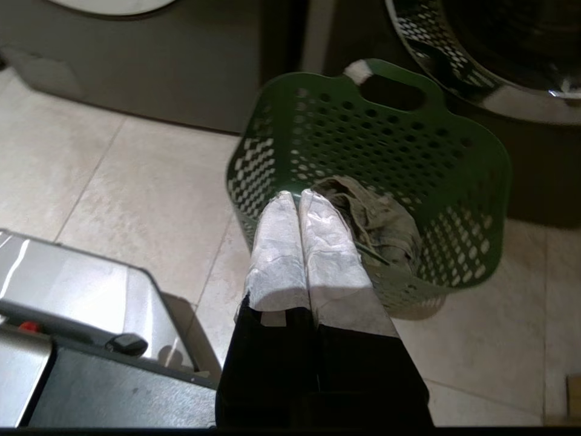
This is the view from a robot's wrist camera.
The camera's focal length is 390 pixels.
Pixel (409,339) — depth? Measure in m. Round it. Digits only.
0.77
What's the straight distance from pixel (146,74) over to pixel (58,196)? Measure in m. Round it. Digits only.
0.33
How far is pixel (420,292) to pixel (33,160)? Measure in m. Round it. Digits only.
0.87
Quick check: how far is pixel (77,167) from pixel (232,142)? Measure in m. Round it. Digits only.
0.36
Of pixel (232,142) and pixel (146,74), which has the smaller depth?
pixel (146,74)
